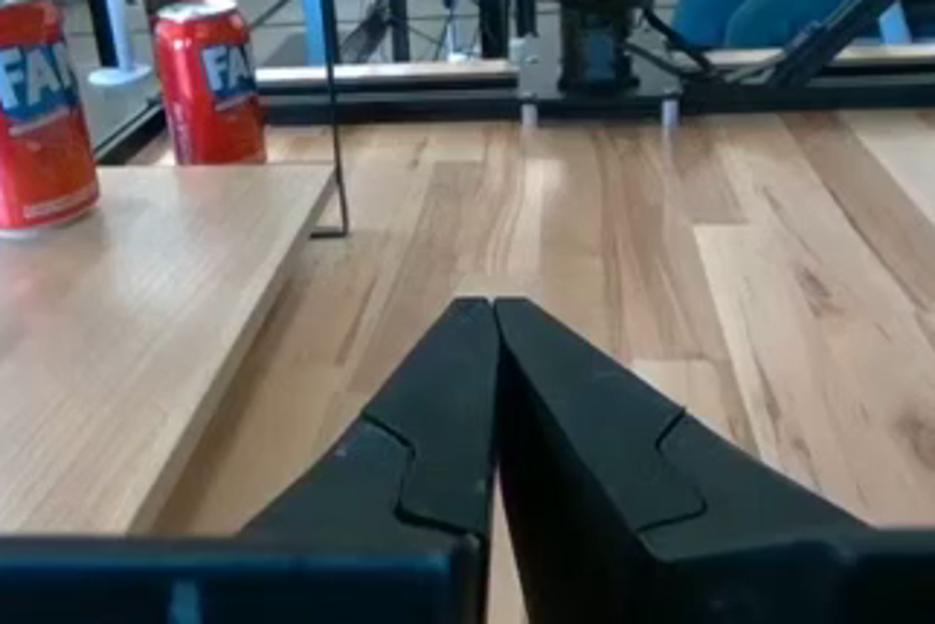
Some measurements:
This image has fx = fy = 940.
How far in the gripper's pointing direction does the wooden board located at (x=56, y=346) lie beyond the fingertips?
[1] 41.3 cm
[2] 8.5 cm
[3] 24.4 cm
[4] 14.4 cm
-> 3
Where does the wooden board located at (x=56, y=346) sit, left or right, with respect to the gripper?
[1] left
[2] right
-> 1
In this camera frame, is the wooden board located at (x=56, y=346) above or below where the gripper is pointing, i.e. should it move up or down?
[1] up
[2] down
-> 2
